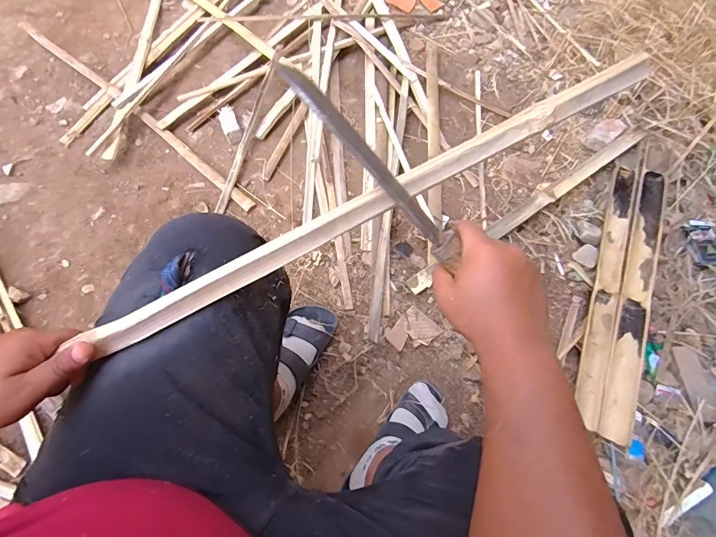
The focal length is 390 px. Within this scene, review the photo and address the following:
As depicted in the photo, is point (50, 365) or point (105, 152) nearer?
point (50, 365)

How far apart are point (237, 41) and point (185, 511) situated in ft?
3.897

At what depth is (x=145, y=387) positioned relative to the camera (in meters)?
0.373

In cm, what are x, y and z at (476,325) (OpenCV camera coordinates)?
(10.0, 4.8, 33.1)

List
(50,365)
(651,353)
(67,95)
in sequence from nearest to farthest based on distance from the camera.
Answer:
(50,365), (651,353), (67,95)

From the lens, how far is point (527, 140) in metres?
1.073

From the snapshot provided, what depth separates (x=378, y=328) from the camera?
0.802 meters

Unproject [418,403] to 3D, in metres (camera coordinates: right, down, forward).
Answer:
(0.115, 0.254, 0.745)

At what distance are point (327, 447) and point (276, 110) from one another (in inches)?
32.42

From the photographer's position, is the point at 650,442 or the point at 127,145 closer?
the point at 650,442

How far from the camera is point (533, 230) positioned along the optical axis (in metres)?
0.948

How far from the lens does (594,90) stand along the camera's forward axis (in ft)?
1.224

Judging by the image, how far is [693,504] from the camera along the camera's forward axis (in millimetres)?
704

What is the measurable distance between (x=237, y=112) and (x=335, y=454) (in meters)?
0.863

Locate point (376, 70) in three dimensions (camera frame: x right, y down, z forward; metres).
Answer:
(0.054, -0.575, 1.102)

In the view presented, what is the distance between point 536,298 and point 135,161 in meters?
1.000

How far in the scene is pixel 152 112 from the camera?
101.0 cm

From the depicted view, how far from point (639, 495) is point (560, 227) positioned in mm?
558

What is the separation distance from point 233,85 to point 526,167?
0.829 meters

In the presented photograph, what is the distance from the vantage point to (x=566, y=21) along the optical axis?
3.802 ft

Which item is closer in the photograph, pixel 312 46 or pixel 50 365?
pixel 50 365

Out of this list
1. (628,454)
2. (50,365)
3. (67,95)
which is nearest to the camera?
(50,365)

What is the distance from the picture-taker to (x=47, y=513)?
0.972ft
